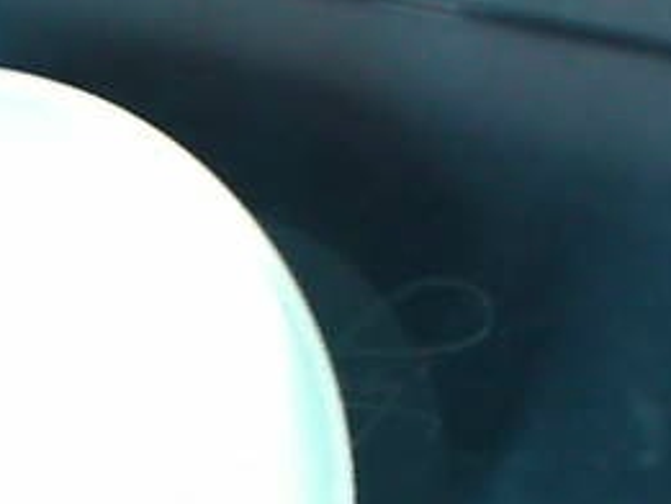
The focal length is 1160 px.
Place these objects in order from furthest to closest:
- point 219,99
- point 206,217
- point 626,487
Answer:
1. point 219,99
2. point 626,487
3. point 206,217

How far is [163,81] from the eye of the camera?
21.3 centimetres

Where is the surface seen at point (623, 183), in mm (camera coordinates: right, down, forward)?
(48, -11, 197)

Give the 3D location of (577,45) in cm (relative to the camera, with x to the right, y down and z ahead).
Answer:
(4.1, -3.5, 20.1)

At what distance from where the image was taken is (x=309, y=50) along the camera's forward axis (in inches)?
8.23

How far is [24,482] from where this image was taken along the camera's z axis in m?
0.205

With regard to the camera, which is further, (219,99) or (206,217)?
(219,99)

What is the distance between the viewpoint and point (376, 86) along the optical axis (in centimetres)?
20.6

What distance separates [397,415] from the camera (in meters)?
0.197

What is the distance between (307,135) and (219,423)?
53 millimetres

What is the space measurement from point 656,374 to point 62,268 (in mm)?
102

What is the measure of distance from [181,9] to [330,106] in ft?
0.112

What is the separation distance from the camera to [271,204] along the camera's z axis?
8.11 inches

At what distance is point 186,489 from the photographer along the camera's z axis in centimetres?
19.9

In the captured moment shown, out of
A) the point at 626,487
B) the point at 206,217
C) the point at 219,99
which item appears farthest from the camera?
the point at 219,99

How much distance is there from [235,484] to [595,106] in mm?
88

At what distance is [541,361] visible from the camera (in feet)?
0.638

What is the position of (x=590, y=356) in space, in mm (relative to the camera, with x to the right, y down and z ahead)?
(42, 17, 193)

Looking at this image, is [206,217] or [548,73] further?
[548,73]

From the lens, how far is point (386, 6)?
20.8 cm

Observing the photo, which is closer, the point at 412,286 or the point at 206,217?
the point at 206,217

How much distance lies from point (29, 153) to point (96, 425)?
0.174 feet
